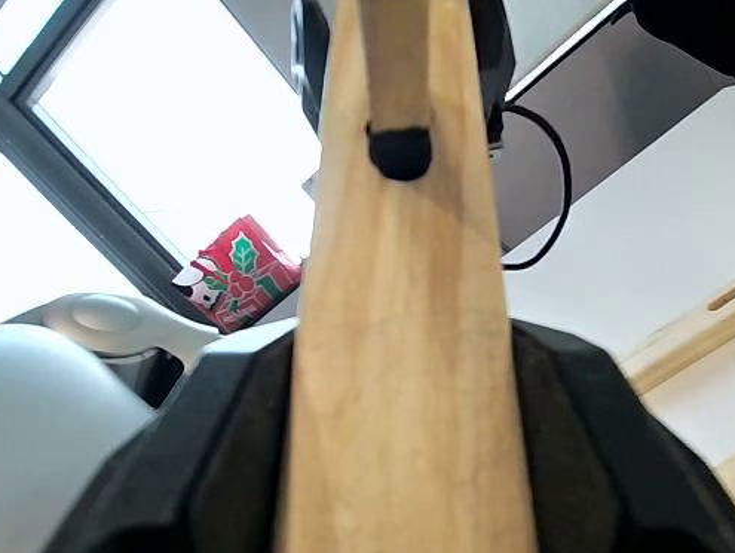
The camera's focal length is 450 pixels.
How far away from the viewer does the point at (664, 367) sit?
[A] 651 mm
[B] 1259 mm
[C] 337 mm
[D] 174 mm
C
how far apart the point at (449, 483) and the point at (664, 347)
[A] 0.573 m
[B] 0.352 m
B
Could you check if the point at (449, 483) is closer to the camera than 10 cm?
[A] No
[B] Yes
B
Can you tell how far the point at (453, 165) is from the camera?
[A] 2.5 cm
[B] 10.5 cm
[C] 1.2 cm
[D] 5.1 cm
B
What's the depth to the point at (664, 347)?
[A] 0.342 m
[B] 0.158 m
A
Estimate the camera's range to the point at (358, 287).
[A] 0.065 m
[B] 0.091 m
B
